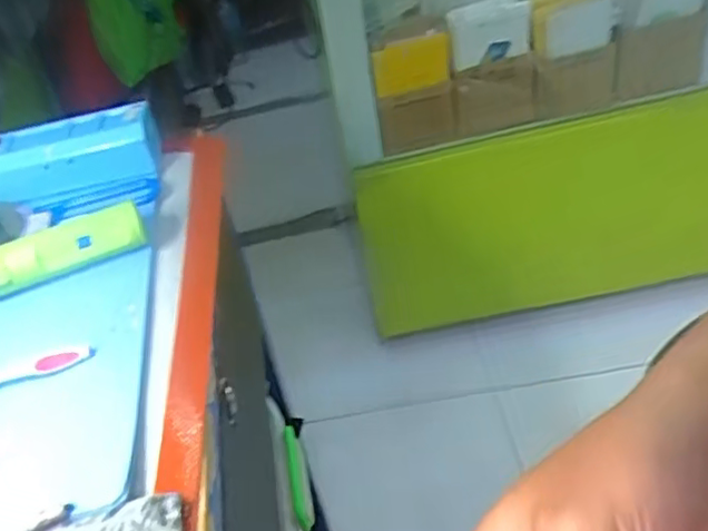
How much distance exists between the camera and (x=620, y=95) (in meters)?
1.149

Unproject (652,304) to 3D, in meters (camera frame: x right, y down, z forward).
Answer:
(0.560, 0.074, 1.436)

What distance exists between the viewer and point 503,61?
1095 mm

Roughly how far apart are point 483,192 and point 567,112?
0.585 feet

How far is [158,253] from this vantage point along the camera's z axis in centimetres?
50.2

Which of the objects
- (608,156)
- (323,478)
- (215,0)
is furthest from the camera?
(215,0)

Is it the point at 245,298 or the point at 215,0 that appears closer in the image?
the point at 245,298

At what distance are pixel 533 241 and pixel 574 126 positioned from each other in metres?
0.240

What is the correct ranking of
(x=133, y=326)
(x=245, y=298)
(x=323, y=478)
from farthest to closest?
1. (x=323, y=478)
2. (x=245, y=298)
3. (x=133, y=326)

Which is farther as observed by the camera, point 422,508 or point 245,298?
point 422,508

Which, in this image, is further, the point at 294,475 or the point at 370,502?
the point at 370,502

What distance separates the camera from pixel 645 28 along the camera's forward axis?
109.5 cm

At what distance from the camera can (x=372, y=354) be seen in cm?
139.0

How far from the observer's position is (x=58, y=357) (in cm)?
41.5

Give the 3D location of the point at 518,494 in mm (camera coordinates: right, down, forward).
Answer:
(58, 82, 265)

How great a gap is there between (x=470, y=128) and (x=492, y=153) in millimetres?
69

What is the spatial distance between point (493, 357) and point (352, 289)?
37.3cm

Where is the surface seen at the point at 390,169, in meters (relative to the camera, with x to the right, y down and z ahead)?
(0.055, -0.153, 1.147)

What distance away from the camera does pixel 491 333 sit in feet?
4.772

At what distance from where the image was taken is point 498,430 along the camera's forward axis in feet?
4.601

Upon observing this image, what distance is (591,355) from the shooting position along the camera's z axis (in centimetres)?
139.0

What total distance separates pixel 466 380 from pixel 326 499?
349 mm

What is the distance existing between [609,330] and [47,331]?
1.193 meters
